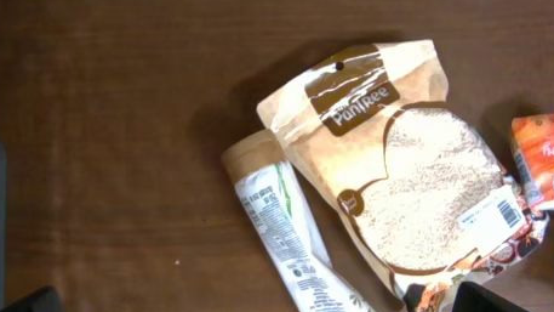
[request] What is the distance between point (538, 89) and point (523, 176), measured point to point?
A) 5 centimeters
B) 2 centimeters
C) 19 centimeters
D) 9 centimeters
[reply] D) 9 centimeters
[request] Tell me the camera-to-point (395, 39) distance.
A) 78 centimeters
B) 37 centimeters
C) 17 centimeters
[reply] B) 37 centimeters
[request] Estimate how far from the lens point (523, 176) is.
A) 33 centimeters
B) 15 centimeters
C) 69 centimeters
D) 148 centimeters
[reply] A) 33 centimeters
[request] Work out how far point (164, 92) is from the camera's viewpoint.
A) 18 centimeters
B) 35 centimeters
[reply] B) 35 centimeters
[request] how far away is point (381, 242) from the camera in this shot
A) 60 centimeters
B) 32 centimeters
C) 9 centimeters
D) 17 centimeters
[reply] B) 32 centimeters
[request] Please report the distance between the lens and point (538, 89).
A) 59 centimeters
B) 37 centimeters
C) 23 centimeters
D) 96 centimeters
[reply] B) 37 centimeters
